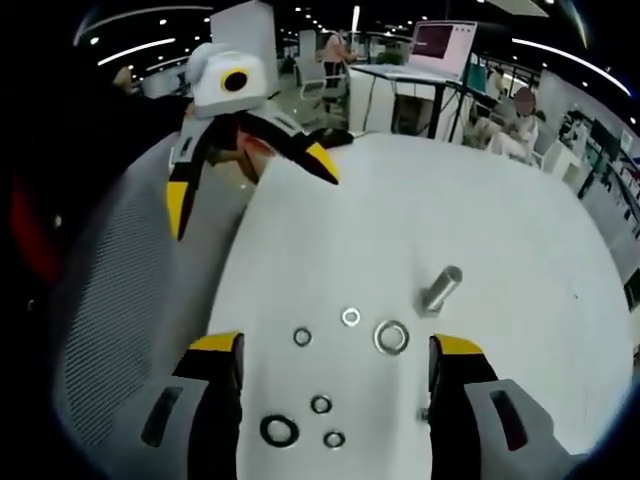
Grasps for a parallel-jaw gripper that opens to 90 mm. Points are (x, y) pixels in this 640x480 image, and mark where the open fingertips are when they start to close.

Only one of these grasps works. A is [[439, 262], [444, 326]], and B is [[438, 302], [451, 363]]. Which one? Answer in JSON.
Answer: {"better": "A", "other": "finger_hits_object"}

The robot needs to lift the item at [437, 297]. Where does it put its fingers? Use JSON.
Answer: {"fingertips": [[437, 272], [447, 311]]}

